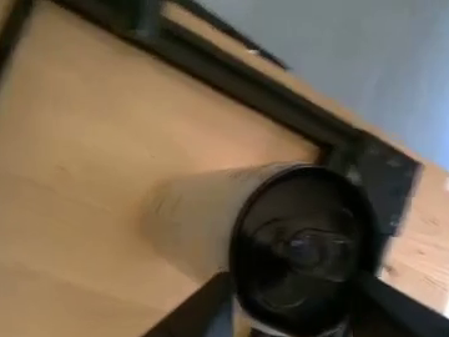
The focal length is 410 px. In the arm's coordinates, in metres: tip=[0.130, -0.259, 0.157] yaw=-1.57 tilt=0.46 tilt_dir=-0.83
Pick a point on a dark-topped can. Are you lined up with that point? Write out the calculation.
Dark-topped can: pixel (288, 247)
Where the gripper would land: (272, 282)
Offset right in the picture ≈ 0.004 m
Offset up in the picture ≈ 0.010 m
Picture right, in the arm's axes = (cos(yaw), sin(yaw)) = (cos(-1.57), sin(-1.57)) = (0.001, -1.000)
Picture up, in the arm's axes = (-sin(yaw), cos(yaw)) = (1.000, 0.001)
Move = offset right * picture right + offset up * picture up = 0.004 * (0.001, -1.000) + 0.010 * (1.000, 0.001) = (0.010, -0.004) m
Target = tip + move = (0.130, -0.259) + (0.010, -0.004) = (0.140, -0.263) m
Distance to move = sqrt(0.010^2 + (-0.004)^2) = 0.011 m
Lined up (within 0.02 m)? 0.011 < 0.02, so yes
